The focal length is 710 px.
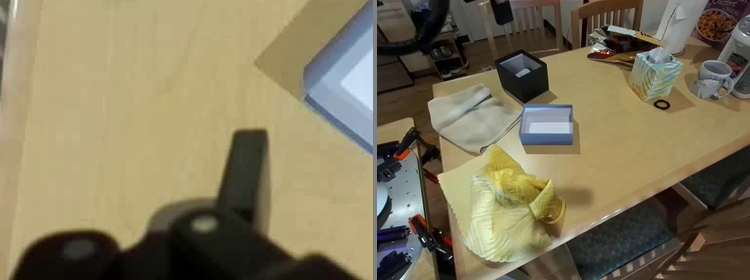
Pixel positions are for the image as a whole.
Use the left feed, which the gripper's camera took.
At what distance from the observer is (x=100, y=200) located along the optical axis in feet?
2.100

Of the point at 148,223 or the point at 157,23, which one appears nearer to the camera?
the point at 157,23

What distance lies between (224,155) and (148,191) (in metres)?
0.074

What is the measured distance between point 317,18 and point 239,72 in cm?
7.6

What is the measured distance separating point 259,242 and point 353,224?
53.3 cm

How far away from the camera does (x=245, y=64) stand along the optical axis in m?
0.562

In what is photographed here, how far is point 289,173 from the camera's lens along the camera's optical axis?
1.985ft

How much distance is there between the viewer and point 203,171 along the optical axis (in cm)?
61.5

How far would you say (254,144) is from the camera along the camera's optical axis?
14.8 centimetres

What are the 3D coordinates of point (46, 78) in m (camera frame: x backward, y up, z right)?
(-0.592, 0.049, -0.107)

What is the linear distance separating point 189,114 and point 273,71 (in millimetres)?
79

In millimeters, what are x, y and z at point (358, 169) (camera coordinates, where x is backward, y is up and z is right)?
(-596, -26, 146)

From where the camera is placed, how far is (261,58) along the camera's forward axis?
558 mm

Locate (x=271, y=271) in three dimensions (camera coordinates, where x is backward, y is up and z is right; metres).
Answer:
(-0.099, -0.018, 0.012)

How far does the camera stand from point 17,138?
2.037 feet

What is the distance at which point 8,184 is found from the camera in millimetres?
643

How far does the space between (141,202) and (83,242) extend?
0.525 m

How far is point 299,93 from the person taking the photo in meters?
0.569

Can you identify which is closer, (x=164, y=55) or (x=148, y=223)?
(x=164, y=55)

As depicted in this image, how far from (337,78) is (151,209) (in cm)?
20.1
